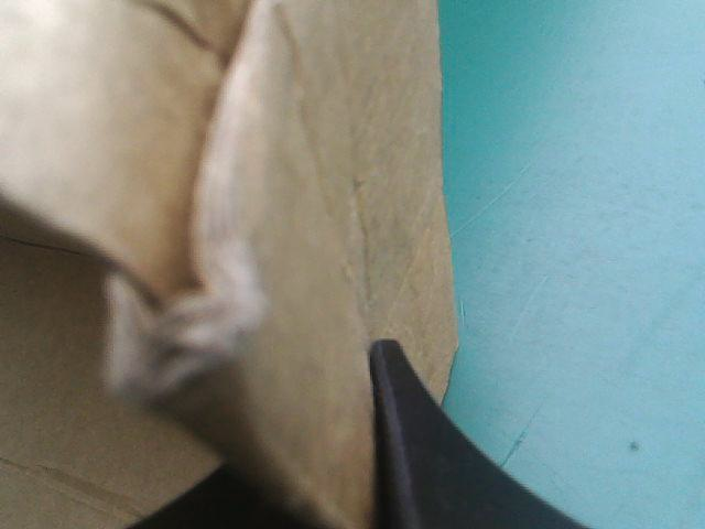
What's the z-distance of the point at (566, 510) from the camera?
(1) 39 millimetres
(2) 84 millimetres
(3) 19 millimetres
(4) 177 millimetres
(4)
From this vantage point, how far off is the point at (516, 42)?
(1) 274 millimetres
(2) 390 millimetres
(1)
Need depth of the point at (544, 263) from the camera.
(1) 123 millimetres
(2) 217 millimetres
(2)
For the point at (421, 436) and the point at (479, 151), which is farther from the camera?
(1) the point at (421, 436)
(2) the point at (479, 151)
(2)
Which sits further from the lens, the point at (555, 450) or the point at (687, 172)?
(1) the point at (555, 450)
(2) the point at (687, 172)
(2)
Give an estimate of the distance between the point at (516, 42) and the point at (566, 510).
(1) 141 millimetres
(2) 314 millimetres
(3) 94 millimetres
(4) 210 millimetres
(4)
